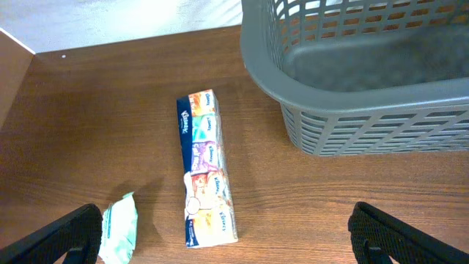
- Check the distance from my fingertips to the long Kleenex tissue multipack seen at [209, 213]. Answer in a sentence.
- Distance from the claw tips to the long Kleenex tissue multipack seen at [209, 213] is estimated at 280 millimeters.
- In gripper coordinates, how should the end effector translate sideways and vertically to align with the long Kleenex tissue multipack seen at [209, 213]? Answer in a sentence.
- To line the gripper up with the long Kleenex tissue multipack seen at [209, 213] in its own frame, it should move 39 millimeters left and 195 millimeters down.
